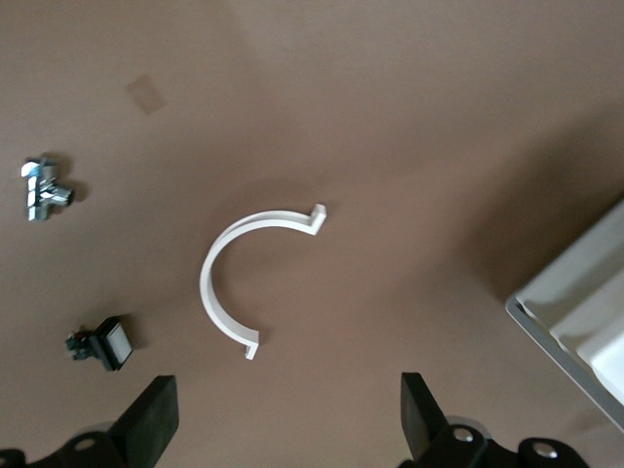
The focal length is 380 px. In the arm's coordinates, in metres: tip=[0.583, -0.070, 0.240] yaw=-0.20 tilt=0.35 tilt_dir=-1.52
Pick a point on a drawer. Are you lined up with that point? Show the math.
Drawer: at (576, 307)
Where the gripper would land: (281, 200)
Error right in the image: about 0.303 m
Error up in the image: about -0.112 m
Image right, in the arm's axes = (cos(yaw), sin(yaw)) = (cos(-0.20), sin(-0.20)) = (0.980, -0.199)
Image up, in the arm's axes = (-sin(yaw), cos(yaw)) = (0.199, 0.980)
Move = error right * image right + error up * image up = 0.303 * (0.980, -0.199) + (-0.112) * (0.199, 0.980) = (0.275, -0.170) m
Goal = tip + move = (0.583, -0.070) + (0.275, -0.170) = (0.858, -0.240) m
Distance to move = sqrt(0.275^2 + (-0.170)^2) = 0.323 m
Lined up (within 0.02 m)? 0.323 >= 0.02, so no
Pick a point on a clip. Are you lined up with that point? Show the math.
Clip: at (208, 283)
Where the gripper would land: (281, 200)
Error right in the image: about -0.084 m
Error up in the image: about -0.084 m
Image right, in the arm's axes = (cos(yaw), sin(yaw)) = (cos(-0.20), sin(-0.20)) = (0.980, -0.199)
Image up, in the arm's axes = (-sin(yaw), cos(yaw)) = (0.199, 0.980)
Move = error right * image right + error up * image up = -0.084 * (0.980, -0.199) + (-0.084) * (0.199, 0.980) = (-0.099, -0.066) m
Goal = tip + move = (0.583, -0.070) + (-0.099, -0.066) = (0.484, -0.136) m
Distance to move = sqrt((-0.099)^2 + (-0.066)^2) = 0.119 m
Lined up (within 0.02 m)? 0.119 >= 0.02, so no
